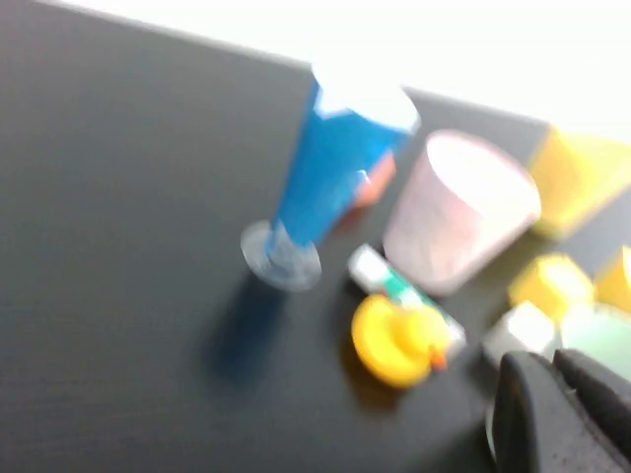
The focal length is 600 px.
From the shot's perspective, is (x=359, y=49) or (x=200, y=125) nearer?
(x=200, y=125)

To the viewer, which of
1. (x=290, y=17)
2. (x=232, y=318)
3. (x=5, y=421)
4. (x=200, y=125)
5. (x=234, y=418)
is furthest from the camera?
(x=290, y=17)

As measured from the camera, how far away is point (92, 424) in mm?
250

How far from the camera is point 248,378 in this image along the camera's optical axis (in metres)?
0.29

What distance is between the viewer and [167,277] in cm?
31.9

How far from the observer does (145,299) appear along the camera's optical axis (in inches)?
11.98

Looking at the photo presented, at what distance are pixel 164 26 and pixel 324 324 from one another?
34.8cm

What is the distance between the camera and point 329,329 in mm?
335

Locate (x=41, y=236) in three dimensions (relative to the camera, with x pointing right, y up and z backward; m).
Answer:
(-0.141, 0.003, -0.309)

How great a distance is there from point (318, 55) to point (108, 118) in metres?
0.31

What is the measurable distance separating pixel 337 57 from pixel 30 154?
382 mm

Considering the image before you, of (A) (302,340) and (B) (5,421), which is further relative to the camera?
(A) (302,340)

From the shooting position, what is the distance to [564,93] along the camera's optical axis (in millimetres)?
804

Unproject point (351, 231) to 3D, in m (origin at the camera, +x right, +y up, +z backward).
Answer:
(0.023, 0.008, -0.409)

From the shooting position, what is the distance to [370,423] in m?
0.30

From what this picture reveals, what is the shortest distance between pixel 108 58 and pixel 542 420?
0.45m

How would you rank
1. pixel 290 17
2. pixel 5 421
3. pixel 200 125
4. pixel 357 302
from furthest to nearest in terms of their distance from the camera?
pixel 290 17 → pixel 200 125 → pixel 357 302 → pixel 5 421

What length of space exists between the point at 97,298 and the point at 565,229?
1.333 feet

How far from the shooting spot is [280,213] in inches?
13.76

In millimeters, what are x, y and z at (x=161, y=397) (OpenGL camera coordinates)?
(-70, -69, -269)

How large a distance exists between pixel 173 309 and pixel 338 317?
0.10 meters

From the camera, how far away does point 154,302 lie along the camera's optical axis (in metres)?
0.30
